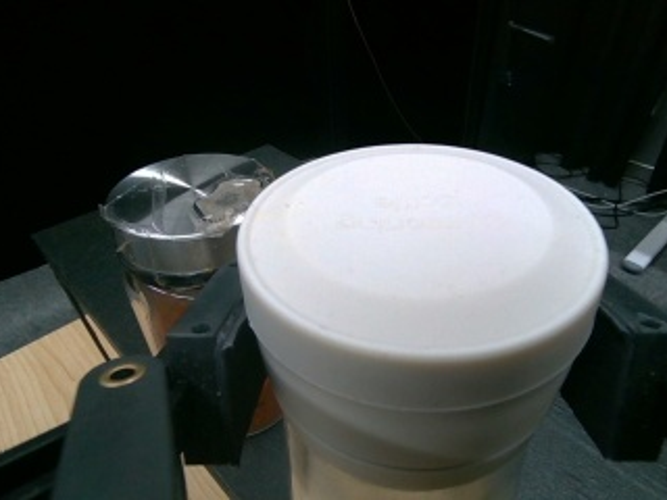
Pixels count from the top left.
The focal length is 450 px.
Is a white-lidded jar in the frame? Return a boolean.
True
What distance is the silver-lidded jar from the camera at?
Roughly 8.8 in
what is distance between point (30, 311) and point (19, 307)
Roughly 1.7 in
